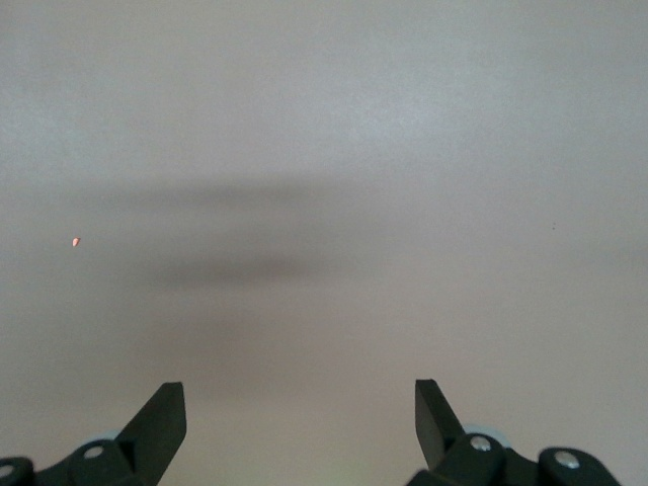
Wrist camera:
* **the point at [232, 152] distance to camera:** 0.504 metres.
* **the point at [386, 246] distance from viewpoint:** 0.532 metres.
* **the point at [142, 447] range from camera:** 0.115 metres.
* **farther from lens, the point at [107, 422] or the point at [143, 164]:** The point at [107, 422].
